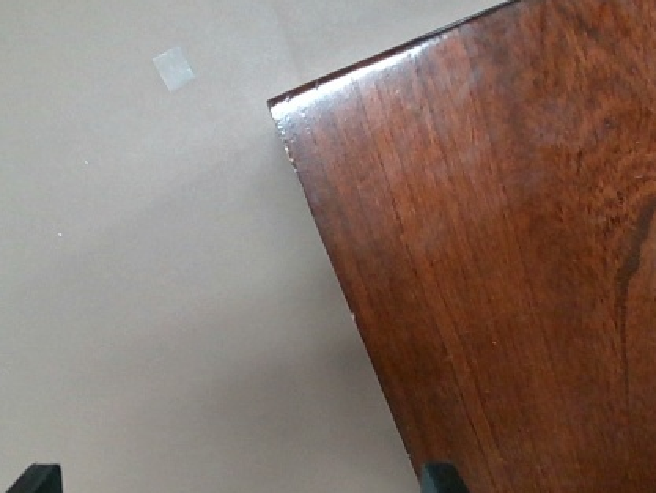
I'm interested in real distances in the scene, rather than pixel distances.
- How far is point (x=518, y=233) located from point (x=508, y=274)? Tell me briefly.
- Roughly 2.1 cm.
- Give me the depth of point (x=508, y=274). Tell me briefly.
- About 30.7 cm from the camera.
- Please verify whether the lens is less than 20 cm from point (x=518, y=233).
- no
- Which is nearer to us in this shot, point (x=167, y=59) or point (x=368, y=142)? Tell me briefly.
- The nearer one is point (x=368, y=142).
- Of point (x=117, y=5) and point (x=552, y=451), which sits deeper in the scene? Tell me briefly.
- I'd go with point (x=117, y=5).
